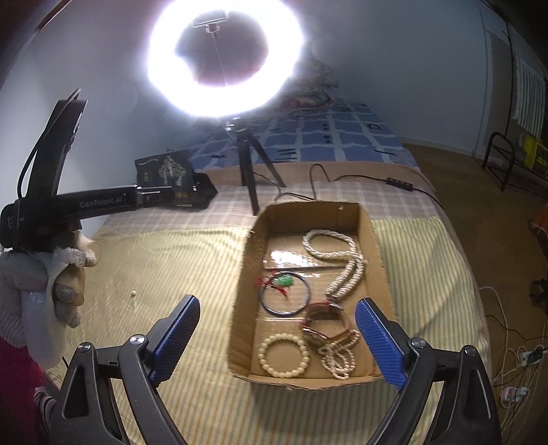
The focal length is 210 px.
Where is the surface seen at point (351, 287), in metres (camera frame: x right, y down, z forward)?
(0.106, 0.069, 0.277)

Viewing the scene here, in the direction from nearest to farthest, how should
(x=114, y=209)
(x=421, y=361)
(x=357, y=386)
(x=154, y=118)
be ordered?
(x=421, y=361)
(x=114, y=209)
(x=357, y=386)
(x=154, y=118)

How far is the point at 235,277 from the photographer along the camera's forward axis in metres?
0.335

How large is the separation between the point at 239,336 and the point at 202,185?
0.363 meters

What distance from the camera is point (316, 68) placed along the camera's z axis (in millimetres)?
765

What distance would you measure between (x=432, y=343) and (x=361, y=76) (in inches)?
64.16

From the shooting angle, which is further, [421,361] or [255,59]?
[255,59]

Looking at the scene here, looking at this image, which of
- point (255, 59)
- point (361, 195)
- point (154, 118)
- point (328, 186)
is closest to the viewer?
point (255, 59)

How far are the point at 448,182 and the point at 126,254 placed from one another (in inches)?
64.19

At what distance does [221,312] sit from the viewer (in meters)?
0.292

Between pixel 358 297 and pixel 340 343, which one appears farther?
pixel 358 297

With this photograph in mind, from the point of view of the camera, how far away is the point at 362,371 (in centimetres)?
20.0

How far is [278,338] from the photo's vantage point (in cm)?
24.5

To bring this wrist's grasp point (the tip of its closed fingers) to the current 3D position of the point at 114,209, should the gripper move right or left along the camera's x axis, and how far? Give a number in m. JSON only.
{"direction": "left", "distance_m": 0.116}

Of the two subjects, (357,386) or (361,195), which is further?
(361,195)

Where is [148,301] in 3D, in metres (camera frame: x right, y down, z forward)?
(-0.231, 0.115, 0.321)

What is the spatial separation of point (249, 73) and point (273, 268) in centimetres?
33.4

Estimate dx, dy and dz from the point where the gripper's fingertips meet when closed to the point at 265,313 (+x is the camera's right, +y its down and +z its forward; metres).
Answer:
(-0.015, 0.067, 0.151)

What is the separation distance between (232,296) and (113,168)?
67.0cm

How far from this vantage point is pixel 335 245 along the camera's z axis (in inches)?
13.28

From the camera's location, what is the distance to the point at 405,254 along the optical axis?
11.94 inches

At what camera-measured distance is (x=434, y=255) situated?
286 mm

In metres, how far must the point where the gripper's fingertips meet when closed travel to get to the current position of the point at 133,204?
0.126

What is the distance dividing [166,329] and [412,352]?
4.16 inches

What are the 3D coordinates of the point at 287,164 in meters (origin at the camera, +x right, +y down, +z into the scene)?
(0.033, -0.210, 0.571)

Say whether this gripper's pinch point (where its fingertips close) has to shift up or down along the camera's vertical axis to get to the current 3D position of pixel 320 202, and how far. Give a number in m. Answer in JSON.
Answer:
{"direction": "up", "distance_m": 0.094}

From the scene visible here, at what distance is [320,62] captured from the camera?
2.521 ft
